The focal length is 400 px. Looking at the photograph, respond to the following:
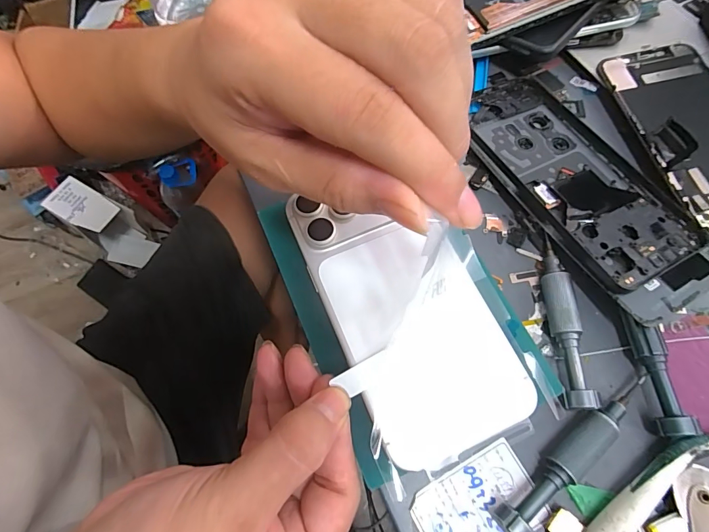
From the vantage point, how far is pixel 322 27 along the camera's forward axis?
0.119 metres

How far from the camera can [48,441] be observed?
9.12 inches

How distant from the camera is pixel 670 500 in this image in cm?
18.7

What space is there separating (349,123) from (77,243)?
4.024 ft

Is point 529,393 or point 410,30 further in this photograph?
point 529,393

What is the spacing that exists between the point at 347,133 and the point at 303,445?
0.395 feet

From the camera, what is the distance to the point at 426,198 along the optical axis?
131 millimetres

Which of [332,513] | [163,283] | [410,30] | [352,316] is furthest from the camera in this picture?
[163,283]

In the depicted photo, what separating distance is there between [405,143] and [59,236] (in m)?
1.273

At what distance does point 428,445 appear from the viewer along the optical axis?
182 millimetres

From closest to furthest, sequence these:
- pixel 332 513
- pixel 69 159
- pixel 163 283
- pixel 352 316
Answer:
pixel 332 513 < pixel 352 316 < pixel 69 159 < pixel 163 283

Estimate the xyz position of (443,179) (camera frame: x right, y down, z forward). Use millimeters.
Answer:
(29, -28, 128)

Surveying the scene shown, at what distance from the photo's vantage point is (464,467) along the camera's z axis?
0.658 feet

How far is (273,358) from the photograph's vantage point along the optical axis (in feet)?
0.680

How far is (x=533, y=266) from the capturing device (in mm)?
241

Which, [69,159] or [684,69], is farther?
[69,159]

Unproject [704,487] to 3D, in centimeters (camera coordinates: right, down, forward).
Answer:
(16.3, 10.3, 18.3)

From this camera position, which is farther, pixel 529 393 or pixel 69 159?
pixel 69 159

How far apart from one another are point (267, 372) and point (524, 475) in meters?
0.138

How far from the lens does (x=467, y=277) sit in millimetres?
213

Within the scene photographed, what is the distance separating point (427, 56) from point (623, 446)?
0.207 metres

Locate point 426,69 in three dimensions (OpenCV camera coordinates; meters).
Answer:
(0.021, -0.056, 0.115)

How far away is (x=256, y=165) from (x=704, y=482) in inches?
9.74
